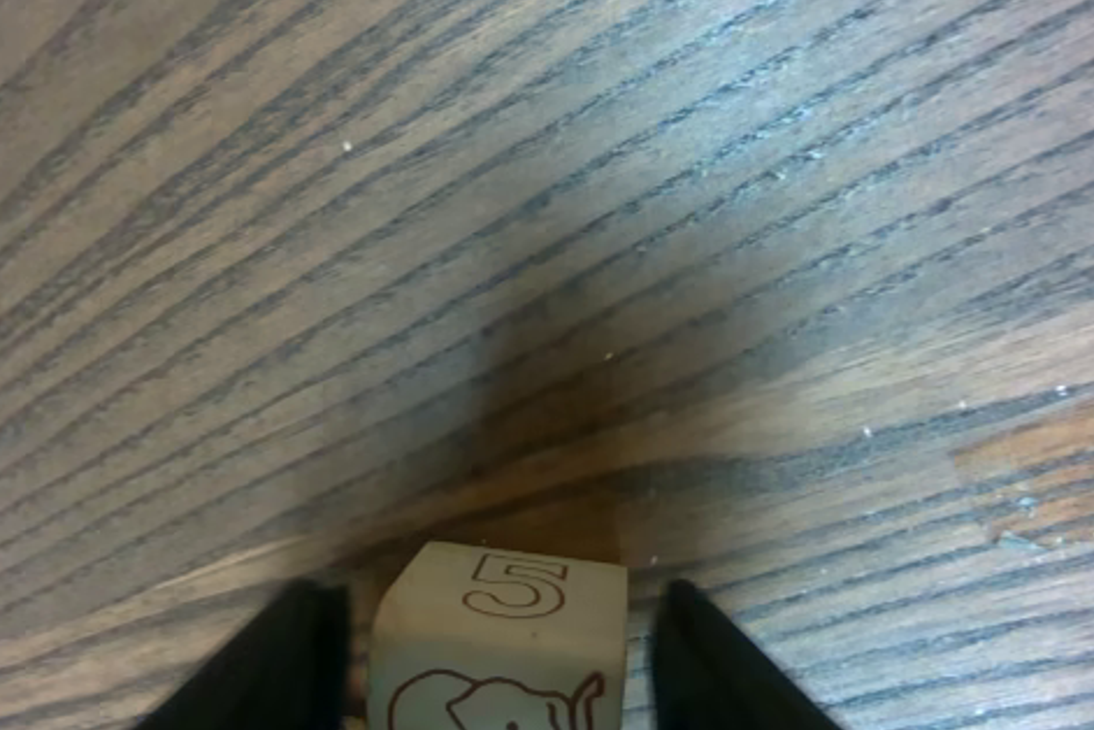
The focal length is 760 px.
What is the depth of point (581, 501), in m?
0.11
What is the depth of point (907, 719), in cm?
10.6
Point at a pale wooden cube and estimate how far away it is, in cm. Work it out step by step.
Pixel: (495, 684)
Edge pixels: (370, 655), (623, 666)
Span in the image = sqrt((623 - 370)^2 + (666 - 655)^2) = 253 px
True span ≈ 3.0 cm
Depth = focal length * true span / span in the image = 760 * 3.0 / 253 = 9.0 cm
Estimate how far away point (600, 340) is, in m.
0.11
